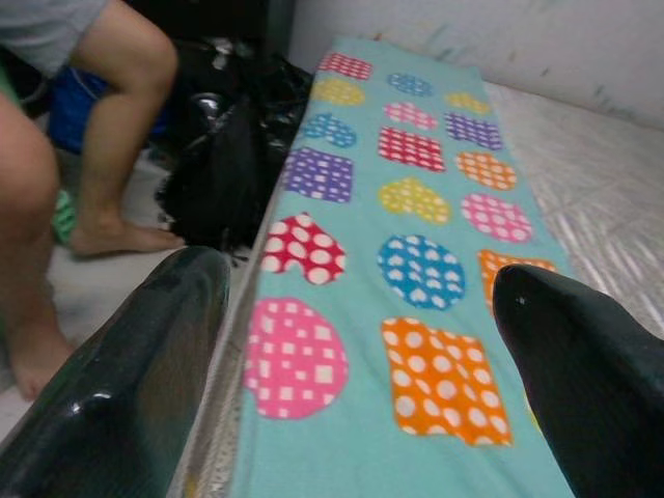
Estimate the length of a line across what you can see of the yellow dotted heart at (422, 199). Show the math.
True span ≈ 11.9 cm
Edge pixels: (381, 189), (449, 207)
Span in pixels = sqrt((449 - 381)^2 + (207 - 189)^2) = 70 px
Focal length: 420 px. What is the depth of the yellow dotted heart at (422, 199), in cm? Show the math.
Distance = focal length * true span / span in pixels = 420 * 11.9 / 70 = 71.4 cm
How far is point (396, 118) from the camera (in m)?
0.92
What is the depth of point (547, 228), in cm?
74.1
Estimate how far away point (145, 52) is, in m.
0.77
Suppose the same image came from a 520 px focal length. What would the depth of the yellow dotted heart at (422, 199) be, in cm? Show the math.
Distance = focal length * true span / span in pixels = 520 * 11.9 / 70 = 88.4 cm
